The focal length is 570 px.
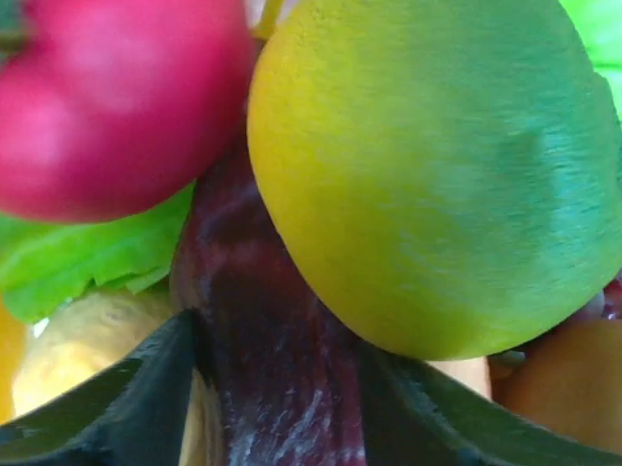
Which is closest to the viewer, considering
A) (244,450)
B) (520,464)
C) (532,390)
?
(520,464)

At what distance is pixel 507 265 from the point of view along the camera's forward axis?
0.094 metres

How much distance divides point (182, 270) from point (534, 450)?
90mm

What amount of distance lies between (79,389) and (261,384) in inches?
1.72

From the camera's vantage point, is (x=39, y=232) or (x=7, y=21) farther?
(x=39, y=232)

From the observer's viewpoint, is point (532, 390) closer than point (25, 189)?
No

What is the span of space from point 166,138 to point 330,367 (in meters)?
0.061

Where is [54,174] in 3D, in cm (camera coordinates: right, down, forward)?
(-4.9, -1.1, 10.6)

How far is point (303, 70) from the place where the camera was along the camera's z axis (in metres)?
0.095

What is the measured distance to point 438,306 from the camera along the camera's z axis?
0.097 m

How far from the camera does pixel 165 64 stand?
106 millimetres

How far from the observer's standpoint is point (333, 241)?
97 mm

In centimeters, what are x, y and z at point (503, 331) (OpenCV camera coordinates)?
(3.4, 1.7, 10.0)

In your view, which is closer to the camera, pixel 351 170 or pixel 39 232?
pixel 351 170

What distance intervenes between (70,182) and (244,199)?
0.036 metres

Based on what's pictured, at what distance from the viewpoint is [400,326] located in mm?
101

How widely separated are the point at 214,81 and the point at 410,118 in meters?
0.043

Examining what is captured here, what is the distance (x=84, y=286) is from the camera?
0.167m

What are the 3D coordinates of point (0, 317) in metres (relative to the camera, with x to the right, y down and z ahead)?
(-0.111, 0.030, 0.194)

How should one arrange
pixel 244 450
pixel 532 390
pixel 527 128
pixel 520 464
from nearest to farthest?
1. pixel 520 464
2. pixel 527 128
3. pixel 244 450
4. pixel 532 390

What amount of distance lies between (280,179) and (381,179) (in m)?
0.017

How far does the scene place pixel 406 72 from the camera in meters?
0.091

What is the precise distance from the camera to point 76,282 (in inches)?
6.55
